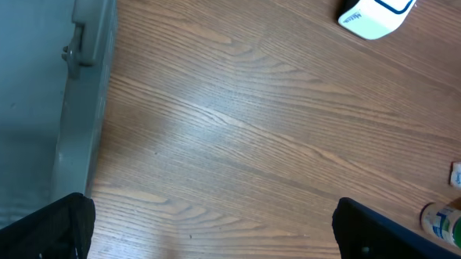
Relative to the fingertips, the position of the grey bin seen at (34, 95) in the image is higher.
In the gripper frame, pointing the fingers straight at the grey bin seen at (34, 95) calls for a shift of 0.25 meters to the left and 0.06 meters down.
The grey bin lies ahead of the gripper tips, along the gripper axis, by 0.27 meters.
